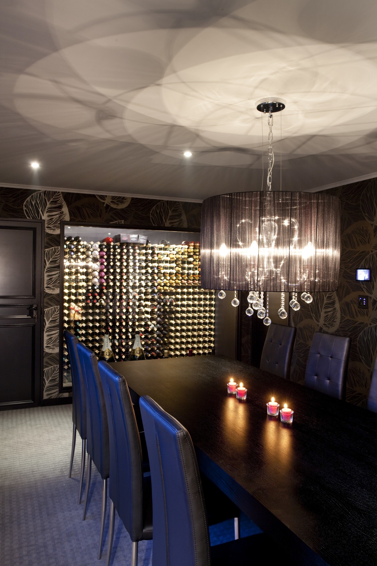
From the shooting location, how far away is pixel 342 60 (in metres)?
1.98

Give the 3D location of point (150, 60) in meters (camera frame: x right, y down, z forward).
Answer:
(-0.18, -1.07, 1.99)

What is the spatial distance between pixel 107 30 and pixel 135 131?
1.18m

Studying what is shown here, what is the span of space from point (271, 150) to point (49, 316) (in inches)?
127

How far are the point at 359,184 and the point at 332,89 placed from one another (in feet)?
7.55

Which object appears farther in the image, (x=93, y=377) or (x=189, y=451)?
(x=93, y=377)

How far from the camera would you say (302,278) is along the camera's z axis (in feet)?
7.07

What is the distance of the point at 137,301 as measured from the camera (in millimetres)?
5414

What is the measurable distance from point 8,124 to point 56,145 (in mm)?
505

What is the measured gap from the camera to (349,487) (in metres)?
1.48

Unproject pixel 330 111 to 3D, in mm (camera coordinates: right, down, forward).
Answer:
(883, -1062, 2574)

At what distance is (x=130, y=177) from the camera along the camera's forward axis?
434 centimetres

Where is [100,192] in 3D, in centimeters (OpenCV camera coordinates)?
(-109, -112, 512)

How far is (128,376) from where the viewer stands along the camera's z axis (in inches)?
124

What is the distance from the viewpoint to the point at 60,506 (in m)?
2.81

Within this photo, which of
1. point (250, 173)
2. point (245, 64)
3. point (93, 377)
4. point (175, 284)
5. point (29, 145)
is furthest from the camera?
point (175, 284)

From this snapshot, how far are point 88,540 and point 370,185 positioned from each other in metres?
3.93

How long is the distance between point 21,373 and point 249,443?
3761 mm

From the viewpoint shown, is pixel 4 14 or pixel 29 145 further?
pixel 29 145

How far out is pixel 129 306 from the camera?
5.36 metres

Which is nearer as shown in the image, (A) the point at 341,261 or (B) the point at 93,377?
(B) the point at 93,377

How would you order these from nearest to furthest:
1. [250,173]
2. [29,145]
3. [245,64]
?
1. [245,64]
2. [29,145]
3. [250,173]

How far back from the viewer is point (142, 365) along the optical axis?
3.55m
